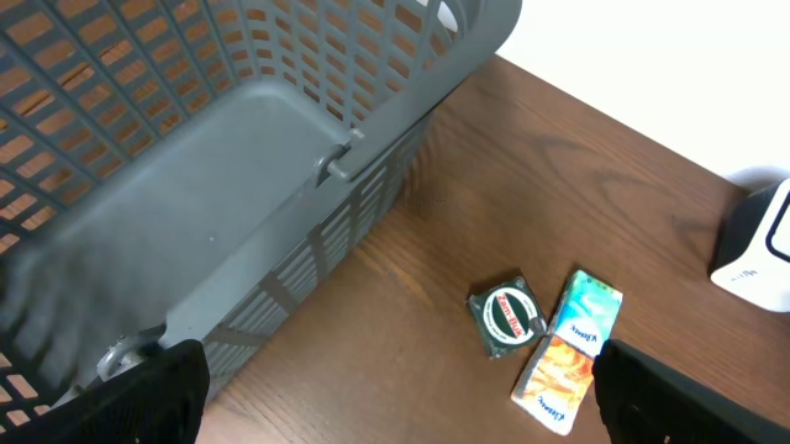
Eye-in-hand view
The gap between the jaw tips and the snack bag at pixel column 556, row 380 is about 33.7 cm.
Relative to the jaws, the side-to-side position of the teal packet at pixel column 583, row 322 is 18.4 cm right.
Centering the tool tip on the basket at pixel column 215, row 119 calls for a sideways translation of 20.7 cm left.
Moving straight along its axis, the tool tip reaches the level of the teal packet at pixel column 583, row 322 after 24.3 cm.
The axial distance from the jaws to the basket is 38.4 cm.
